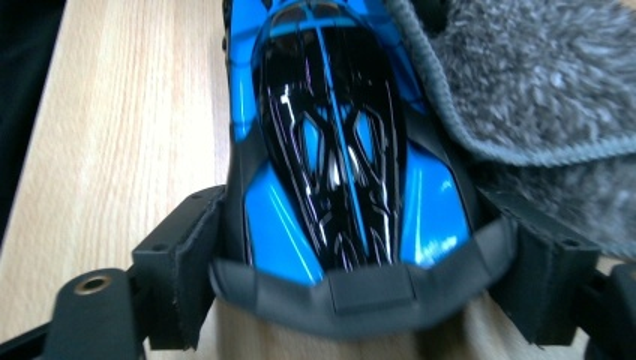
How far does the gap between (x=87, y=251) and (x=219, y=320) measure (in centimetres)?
5.2

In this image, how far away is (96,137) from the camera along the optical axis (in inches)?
5.10

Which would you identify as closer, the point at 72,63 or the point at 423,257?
the point at 423,257

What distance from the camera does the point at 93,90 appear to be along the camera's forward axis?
0.141 meters

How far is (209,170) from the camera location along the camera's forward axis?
120mm

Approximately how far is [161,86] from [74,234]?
0.069m

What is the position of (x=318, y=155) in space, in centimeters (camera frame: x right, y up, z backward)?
(0.0, 0.6, -7.7)

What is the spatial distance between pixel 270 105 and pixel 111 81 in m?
0.102

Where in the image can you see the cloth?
(542, 83)

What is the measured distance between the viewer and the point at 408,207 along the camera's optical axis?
0.074 meters

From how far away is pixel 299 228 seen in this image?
7.2 cm

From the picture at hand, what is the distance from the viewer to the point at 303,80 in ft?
0.274

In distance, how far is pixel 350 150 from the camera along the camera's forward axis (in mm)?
77

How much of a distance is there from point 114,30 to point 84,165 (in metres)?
0.078

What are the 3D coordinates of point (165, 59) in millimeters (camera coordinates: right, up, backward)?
(-70, 55, -149)

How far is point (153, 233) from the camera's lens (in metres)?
0.068

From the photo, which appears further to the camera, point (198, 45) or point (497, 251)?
point (198, 45)

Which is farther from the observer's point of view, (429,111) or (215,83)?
(215,83)
